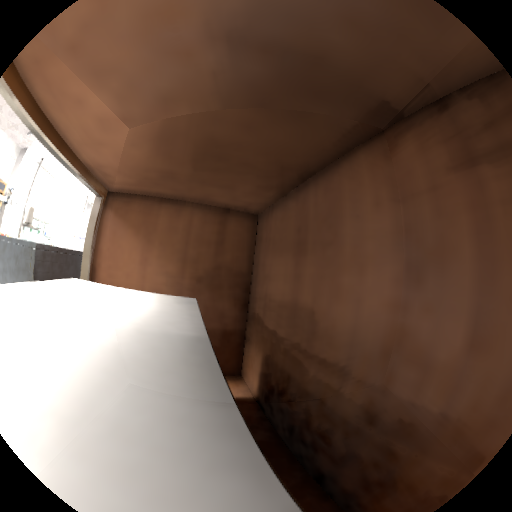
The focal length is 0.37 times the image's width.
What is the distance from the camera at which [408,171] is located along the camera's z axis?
0.338 ft

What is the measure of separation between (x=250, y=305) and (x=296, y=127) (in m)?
0.351

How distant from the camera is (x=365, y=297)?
138 mm

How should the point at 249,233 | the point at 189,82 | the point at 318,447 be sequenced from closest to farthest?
the point at 189,82 < the point at 318,447 < the point at 249,233

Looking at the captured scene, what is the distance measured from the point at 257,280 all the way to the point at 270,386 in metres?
0.210

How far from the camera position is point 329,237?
0.642 feet

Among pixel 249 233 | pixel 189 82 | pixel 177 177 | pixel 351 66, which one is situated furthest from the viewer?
pixel 249 233

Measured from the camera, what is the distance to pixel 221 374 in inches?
3.08

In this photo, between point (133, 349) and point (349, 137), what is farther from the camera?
point (349, 137)

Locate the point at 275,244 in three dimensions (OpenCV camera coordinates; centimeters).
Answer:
(3.4, -2.0, 32.8)

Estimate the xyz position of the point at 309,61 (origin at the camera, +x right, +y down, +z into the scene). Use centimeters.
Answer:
(3.7, -13.3, 7.5)

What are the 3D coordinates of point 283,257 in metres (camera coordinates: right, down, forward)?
(0.043, 0.002, 0.293)

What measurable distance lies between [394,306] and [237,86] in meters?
0.209

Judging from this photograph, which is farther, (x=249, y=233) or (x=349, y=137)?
(x=249, y=233)

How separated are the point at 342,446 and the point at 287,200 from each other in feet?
1.141

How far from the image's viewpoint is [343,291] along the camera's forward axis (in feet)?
0.540

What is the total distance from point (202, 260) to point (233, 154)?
24.0 cm

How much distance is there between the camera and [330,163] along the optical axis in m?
0.199

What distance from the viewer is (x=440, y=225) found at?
0.080m

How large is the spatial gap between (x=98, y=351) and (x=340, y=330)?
7.43 inches

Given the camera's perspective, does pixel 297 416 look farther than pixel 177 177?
No

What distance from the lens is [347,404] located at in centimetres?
12.0

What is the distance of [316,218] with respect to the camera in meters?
0.223
